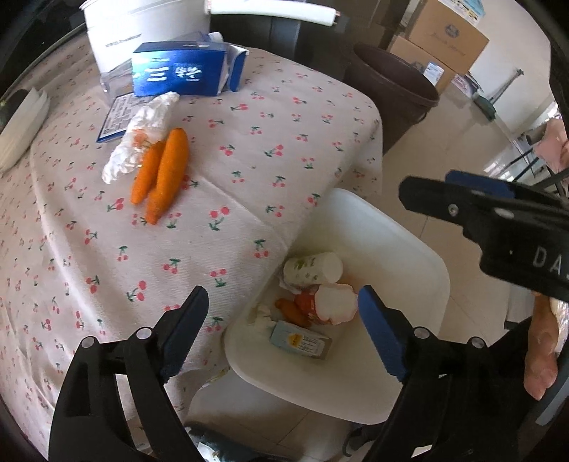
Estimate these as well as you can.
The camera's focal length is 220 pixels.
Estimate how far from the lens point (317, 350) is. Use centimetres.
38.5 cm.

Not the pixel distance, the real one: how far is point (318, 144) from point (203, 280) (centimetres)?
15.2 cm.

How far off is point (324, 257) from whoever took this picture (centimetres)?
34.4 cm.

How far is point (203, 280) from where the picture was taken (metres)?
0.131 m.

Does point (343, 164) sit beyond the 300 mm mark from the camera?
No.

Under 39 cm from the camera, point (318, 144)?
Yes.

